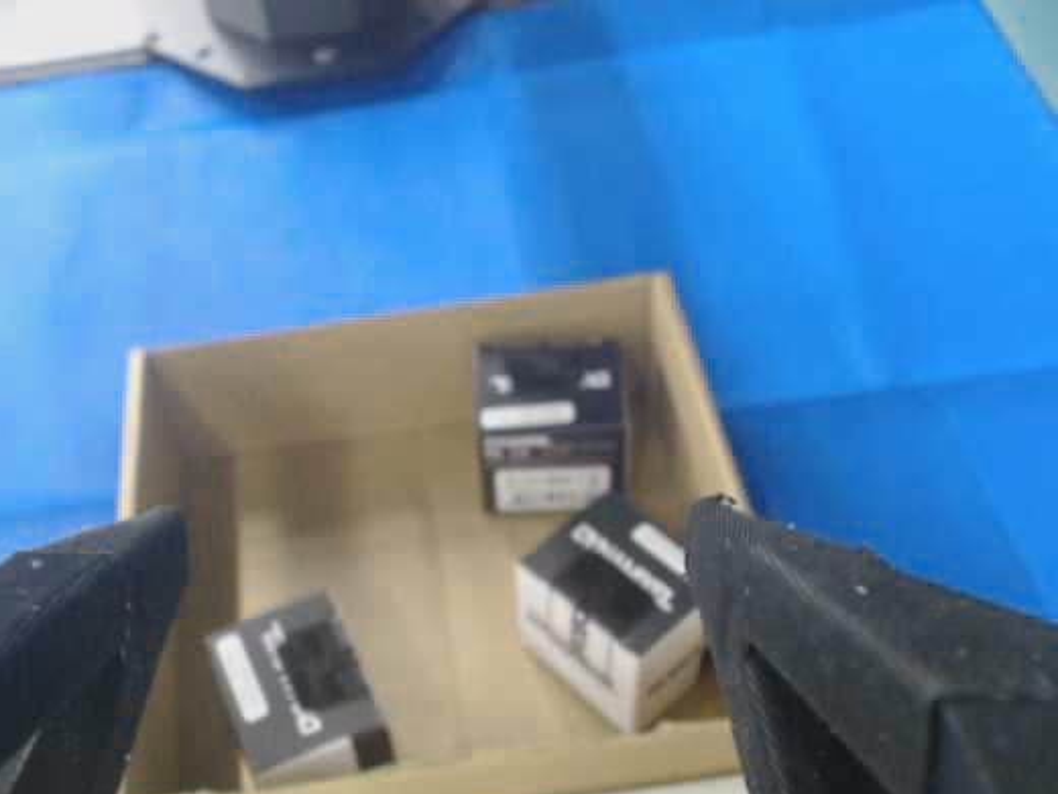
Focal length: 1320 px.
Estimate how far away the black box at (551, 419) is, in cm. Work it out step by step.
Actual span ≈ 6.7 cm
Edges: (549, 344), (555, 509)
Apparent span = √((555 − 549)² + (509 − 344)²) = 165 px
Distance = focal length × actual span ÷ apparent span = 1320 × 6.7 ÷ 165 = 53.6 cm
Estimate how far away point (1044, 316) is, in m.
0.583
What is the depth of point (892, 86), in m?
0.692
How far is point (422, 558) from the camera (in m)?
0.540
